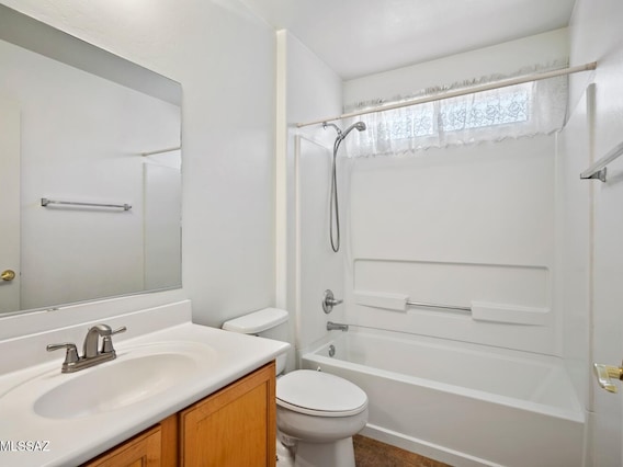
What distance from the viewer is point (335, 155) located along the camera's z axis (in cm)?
256

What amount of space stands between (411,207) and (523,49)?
4.20ft

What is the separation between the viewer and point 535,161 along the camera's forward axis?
7.03ft

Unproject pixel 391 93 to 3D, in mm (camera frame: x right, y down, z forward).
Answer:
(651, -1149, 2601)

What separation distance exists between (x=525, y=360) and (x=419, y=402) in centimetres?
90

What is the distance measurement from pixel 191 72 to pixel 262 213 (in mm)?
825

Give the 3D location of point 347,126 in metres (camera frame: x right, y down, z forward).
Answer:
(0.30, -0.91, 2.70)

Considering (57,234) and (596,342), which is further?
(596,342)

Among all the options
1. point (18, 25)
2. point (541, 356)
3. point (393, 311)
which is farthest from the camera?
point (393, 311)

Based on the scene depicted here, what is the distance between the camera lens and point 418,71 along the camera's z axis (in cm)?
250

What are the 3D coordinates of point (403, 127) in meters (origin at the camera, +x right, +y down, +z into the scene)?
(0.69, -0.80, 2.39)

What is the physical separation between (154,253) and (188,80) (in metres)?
0.81

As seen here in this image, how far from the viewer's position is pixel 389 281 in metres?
2.61

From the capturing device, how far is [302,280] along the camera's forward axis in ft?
7.02

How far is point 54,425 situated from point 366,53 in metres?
2.58

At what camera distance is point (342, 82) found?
2783 millimetres

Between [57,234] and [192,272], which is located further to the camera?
[192,272]

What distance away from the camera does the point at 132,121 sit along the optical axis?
1.25 metres

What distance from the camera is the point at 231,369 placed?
0.91 metres

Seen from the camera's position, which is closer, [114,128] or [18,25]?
[18,25]

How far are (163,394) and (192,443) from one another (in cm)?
16

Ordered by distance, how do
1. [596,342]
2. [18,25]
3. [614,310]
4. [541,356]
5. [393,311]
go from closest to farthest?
[18,25] → [614,310] → [596,342] → [541,356] → [393,311]

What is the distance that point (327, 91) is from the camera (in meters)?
2.53
